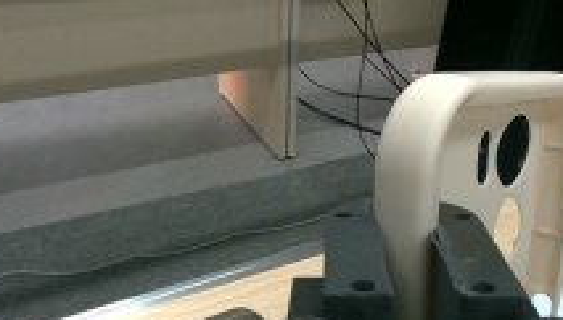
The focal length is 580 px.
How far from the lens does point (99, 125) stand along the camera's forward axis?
2.123m

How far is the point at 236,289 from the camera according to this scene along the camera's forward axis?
0.485 m

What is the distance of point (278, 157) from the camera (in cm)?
194.1

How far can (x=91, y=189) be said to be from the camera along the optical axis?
1.785 metres

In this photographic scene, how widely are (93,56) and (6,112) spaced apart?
83.1 cm

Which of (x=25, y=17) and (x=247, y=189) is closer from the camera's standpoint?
(x=25, y=17)

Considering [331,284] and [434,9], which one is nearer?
[331,284]

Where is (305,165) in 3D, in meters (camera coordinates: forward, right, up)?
(1.898, 0.083, -0.020)

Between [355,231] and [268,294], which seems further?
[268,294]

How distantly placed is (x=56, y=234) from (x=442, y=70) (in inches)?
44.41

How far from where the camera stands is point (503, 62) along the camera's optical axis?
1494 mm

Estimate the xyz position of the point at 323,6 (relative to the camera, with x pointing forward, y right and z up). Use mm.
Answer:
(1700, 128, 440)

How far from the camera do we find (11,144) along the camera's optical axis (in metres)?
2.010

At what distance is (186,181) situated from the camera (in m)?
1.822

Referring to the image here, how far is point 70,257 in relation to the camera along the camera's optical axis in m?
1.513

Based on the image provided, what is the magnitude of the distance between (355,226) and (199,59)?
63.24 inches

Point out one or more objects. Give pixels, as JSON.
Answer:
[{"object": "case", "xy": [479, 157]}]

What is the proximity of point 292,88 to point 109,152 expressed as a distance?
0.646 meters
